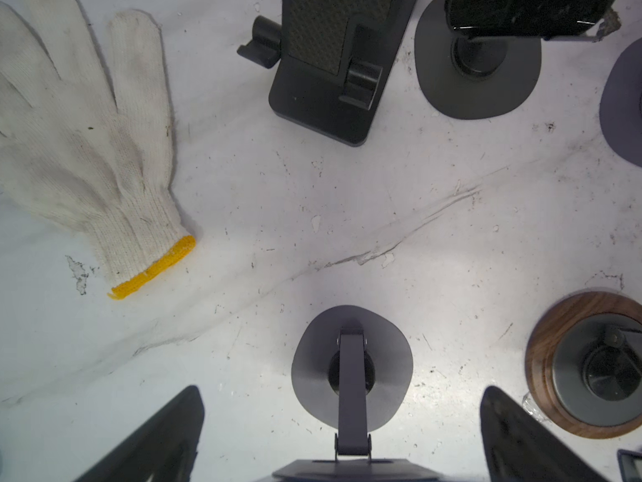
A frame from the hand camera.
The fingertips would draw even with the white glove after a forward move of 13.6 cm.
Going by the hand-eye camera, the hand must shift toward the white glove up.
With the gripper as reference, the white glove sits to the left.
